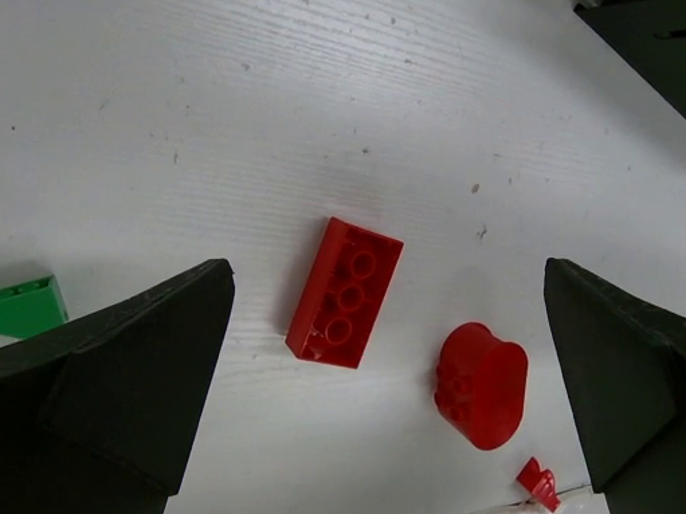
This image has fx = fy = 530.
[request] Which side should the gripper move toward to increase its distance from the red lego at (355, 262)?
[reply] right
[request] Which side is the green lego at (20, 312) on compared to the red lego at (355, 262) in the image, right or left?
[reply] left
